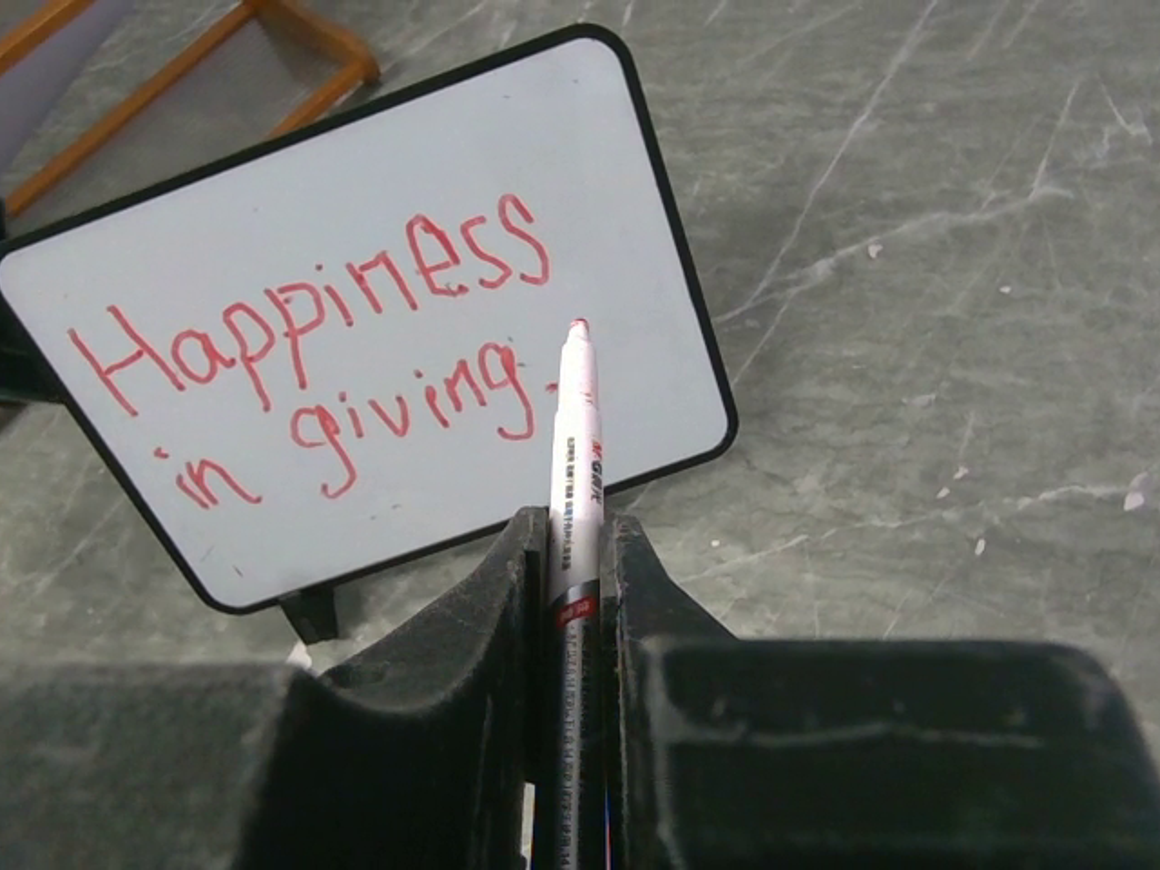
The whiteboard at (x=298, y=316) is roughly 207 millimeters across.
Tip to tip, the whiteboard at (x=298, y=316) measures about 296 millimeters.
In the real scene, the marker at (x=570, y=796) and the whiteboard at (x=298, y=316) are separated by 305 millimeters, point to point.
